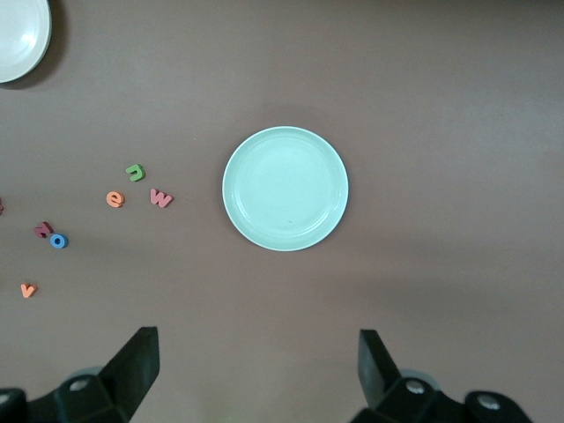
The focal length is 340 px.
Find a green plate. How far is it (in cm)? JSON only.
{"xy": [284, 187], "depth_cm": 56.0}
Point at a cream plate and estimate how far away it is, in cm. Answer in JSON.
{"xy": [18, 36], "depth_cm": 52.5}
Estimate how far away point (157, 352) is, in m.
0.155
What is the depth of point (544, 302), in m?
0.585
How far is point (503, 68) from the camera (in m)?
0.520
